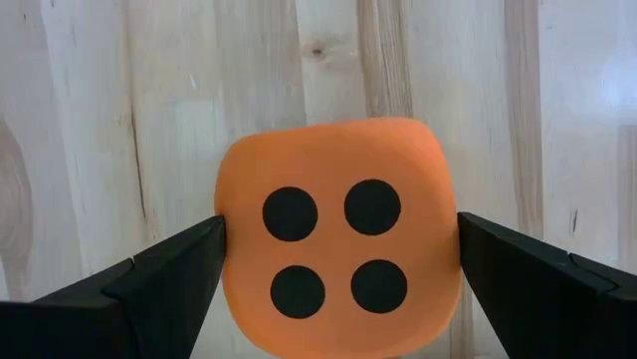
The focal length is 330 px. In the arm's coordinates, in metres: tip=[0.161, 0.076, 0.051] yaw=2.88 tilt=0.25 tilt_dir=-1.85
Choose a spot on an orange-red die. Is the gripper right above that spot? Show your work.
Orange-red die: at (338, 264)
Spot straight below the gripper: (348, 232)
Gap right in the image ≈ -0.004 m
Gap up in the image ≈ -0.006 m
Image right, in the arm's axes = (cos(yaw), sin(yaw)) = (cos(2.88), sin(2.88)) = (-0.966, 0.259)
Image up, in the arm's axes = (-sin(yaw), cos(yaw)) = (-0.259, -0.966)
Move = gap right × image right + gap up × image up = -0.004 × (-0.966, 0.259) + (-0.006) × (-0.259, -0.966) = (0.005, 0.005) m
New position = tip + move = (0.161, 0.076) + (0.005, 0.005) = (0.166, 0.081) m
Length of the move = √(0.005² + 0.005²) = 0.007 m
Lined up (within 0.02 m)? 0.007 < 0.02, so yes
